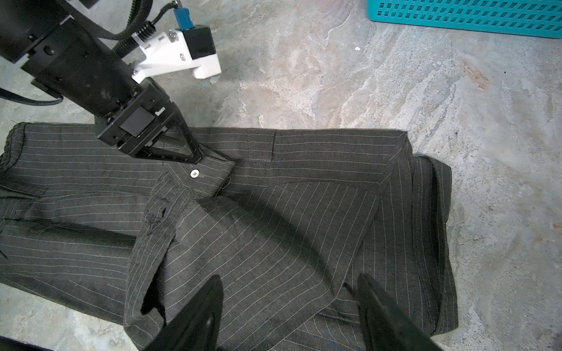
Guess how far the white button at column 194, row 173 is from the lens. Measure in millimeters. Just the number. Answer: 277
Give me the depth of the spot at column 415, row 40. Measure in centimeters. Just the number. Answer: 31.5
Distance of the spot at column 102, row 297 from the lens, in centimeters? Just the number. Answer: 25.6
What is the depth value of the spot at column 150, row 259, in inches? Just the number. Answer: 8.1
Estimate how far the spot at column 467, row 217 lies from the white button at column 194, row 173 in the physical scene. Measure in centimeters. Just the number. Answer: 35.0
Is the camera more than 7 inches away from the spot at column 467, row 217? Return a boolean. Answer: True
